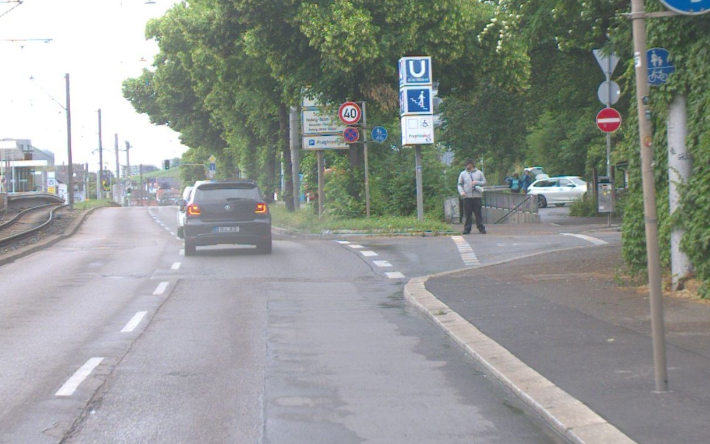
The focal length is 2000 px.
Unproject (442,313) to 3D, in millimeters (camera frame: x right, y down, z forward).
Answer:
(977, 1004, 22208)

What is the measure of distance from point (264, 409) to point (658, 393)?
2669 mm

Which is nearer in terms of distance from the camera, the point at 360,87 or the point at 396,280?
the point at 396,280

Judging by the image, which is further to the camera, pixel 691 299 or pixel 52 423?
pixel 691 299

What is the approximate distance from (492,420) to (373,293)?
1363 centimetres

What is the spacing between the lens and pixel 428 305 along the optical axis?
24.1 m

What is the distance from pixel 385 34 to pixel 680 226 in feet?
96.3

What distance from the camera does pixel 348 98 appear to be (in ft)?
198

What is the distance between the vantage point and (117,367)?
653 inches

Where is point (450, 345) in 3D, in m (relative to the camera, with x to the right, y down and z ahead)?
(0.89, 1.15, 18.67)

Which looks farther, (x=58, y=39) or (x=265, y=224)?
(x=58, y=39)

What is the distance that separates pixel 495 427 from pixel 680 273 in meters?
10.8

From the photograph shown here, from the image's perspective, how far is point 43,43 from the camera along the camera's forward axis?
62.9 meters

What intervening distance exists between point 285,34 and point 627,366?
135 feet

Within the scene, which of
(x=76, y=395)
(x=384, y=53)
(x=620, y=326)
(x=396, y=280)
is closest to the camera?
(x=76, y=395)

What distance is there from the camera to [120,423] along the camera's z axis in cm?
1298

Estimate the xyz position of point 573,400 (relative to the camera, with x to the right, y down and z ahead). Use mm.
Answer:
(1474, 1193, 13511)

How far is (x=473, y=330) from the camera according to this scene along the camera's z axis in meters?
19.3

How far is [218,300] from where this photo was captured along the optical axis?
25.4 meters

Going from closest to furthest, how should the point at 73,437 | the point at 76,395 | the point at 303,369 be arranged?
the point at 73,437, the point at 76,395, the point at 303,369

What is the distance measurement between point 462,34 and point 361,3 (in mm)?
2807

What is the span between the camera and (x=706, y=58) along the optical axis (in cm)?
2171

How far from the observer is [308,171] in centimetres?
7656
